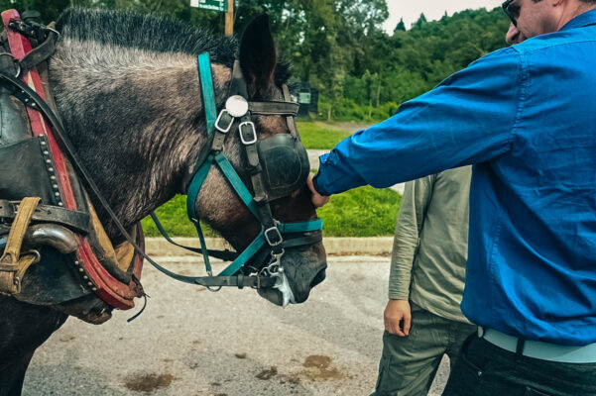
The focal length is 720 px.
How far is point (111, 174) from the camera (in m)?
1.984
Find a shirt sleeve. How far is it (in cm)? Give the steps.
Pixel: (433, 129)
Endpoints: (316, 188), (525, 81)
Apparent size = √((525 - 316)² + (188 - 81)²) = 235 px
Real size ≈ 53.4 cm
Depth = focal length × real size / apparent size = 720 × 53.4 / 235 = 163.6 cm
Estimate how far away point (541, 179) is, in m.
1.609
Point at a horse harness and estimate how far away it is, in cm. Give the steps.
Pixel: (265, 179)
Endpoints: (237, 60), (259, 286)
Apparent size = √((259 - 237)² + (286 - 60)²) = 227 px
Real size ≈ 61.5 cm
Depth = focal length × real size / apparent size = 720 × 61.5 / 227 = 195.1 cm
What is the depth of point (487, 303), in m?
1.700
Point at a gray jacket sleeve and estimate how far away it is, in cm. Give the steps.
Pixel: (409, 235)
Endpoints: (395, 299), (422, 177)
Apparent size = √((422 - 395)² + (299 - 177)²) = 125 px
Real size ≈ 41.3 cm
Depth = focal length × real size / apparent size = 720 × 41.3 / 125 = 237.9 cm
